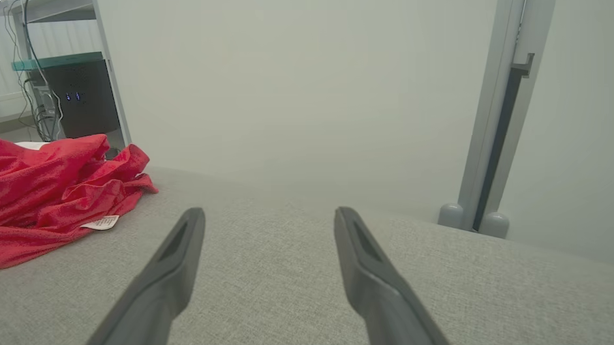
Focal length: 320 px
spatial distance pixel 424,173 to the garment at 16,200 (cm): 60.6
spatial distance pixel 370,186 to pixel 160,220 (cm): 46.3
spatial distance pixel 136,0 to pixel 208,282 (cm): 83.9
